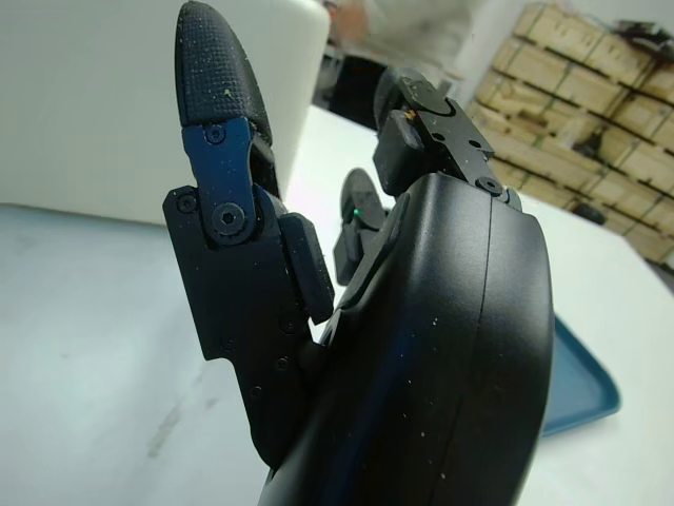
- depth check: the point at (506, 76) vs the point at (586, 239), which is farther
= point at (506, 76)
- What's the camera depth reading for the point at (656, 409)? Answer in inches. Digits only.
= 10.2
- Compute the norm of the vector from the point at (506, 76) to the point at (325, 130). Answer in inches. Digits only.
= 144.0
